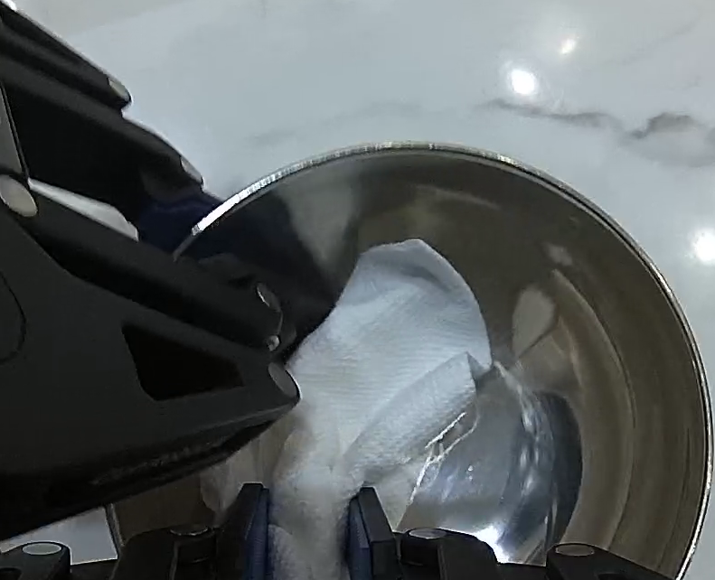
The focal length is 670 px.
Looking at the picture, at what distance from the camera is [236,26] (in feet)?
0.836

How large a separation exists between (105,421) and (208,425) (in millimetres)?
20

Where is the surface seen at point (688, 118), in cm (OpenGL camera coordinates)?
(12.3, 6.5, -22.4)

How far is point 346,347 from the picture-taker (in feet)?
0.477

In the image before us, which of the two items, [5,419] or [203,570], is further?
[203,570]

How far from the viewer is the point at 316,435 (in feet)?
0.446

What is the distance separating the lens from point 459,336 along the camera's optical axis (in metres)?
0.151

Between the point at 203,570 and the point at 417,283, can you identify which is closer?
the point at 203,570

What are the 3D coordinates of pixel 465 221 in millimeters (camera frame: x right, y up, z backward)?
(24, 15, -149)

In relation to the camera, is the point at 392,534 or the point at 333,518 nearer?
the point at 392,534

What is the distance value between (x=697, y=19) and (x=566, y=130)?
0.299 feet

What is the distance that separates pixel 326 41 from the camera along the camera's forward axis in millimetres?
248

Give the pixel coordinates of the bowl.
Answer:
(611, 313)

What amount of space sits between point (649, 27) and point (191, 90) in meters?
0.183

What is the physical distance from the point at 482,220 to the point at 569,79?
0.385 ft

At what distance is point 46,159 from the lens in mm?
123

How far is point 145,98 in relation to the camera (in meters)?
0.247

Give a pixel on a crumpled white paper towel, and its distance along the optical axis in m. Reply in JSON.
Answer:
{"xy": [394, 331], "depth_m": 0.148}

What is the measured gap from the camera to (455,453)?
0.159 m
